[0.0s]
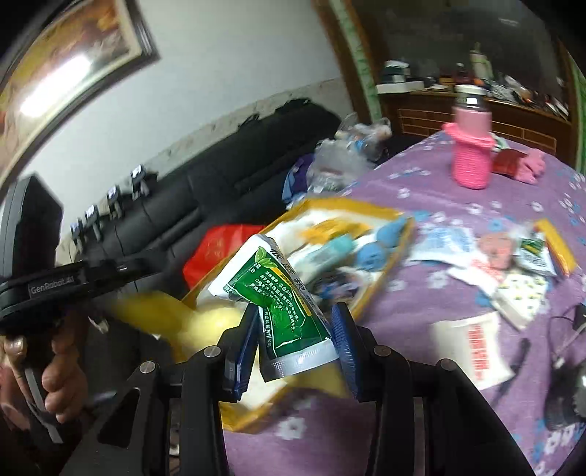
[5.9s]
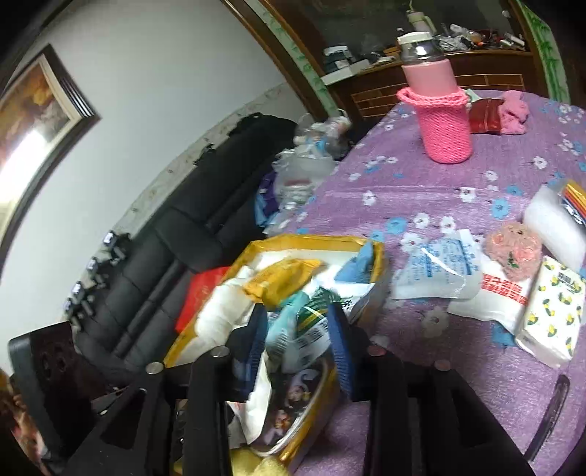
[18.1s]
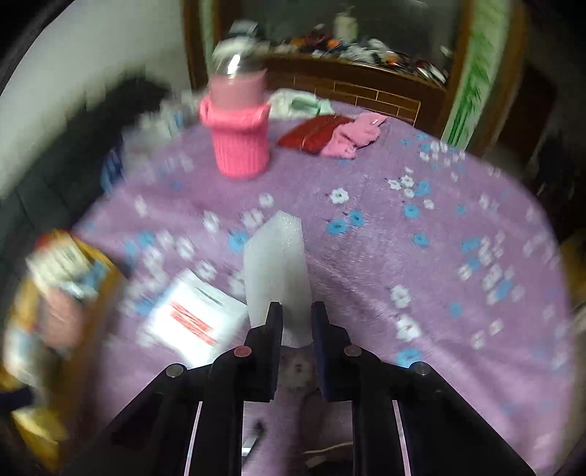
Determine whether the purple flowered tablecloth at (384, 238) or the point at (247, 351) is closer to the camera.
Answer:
point at (247, 351)
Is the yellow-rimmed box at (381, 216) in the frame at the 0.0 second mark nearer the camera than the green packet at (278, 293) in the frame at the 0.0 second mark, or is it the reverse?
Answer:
green packet
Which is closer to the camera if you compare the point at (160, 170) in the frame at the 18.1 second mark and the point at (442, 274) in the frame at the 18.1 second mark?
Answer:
point at (442, 274) in the frame at the 18.1 second mark
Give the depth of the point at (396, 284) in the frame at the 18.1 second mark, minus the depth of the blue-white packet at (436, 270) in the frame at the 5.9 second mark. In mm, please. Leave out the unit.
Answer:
50
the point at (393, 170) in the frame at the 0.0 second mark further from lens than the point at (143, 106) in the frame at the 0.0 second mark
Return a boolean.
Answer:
false
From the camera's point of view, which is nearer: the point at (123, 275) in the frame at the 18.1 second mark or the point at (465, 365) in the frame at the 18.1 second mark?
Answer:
point at (465, 365) in the frame at the 18.1 second mark
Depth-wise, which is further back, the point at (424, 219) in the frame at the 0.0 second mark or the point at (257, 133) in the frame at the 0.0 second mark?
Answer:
point at (257, 133) in the frame at the 0.0 second mark
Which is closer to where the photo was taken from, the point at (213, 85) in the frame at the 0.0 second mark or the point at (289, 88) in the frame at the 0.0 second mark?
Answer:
point at (213, 85) in the frame at the 0.0 second mark
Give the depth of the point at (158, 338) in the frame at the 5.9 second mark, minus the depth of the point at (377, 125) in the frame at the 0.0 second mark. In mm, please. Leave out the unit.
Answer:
-271
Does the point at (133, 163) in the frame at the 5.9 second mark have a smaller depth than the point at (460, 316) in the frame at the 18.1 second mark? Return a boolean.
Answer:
false
